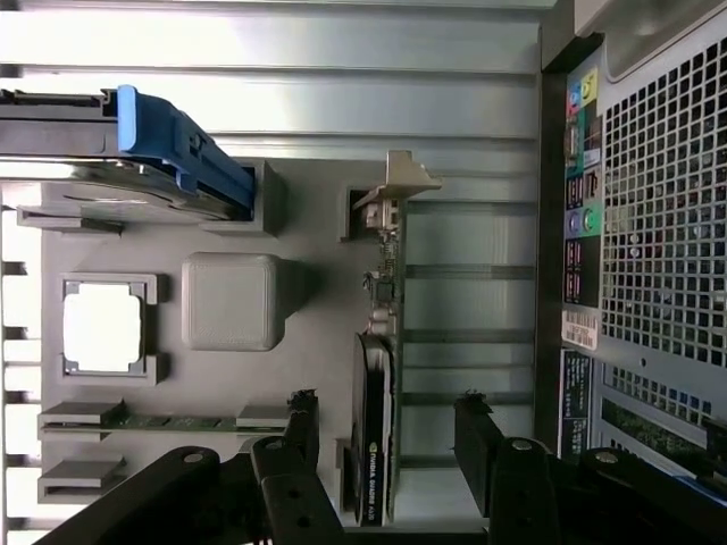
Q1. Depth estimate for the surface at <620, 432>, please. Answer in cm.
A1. 22.9cm

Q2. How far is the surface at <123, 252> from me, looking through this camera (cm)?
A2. 26.4cm

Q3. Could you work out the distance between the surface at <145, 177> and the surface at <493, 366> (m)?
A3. 0.220m

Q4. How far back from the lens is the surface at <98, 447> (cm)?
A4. 26.7cm

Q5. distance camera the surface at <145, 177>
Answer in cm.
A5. 13.3cm

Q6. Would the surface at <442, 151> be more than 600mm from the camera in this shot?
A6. nope

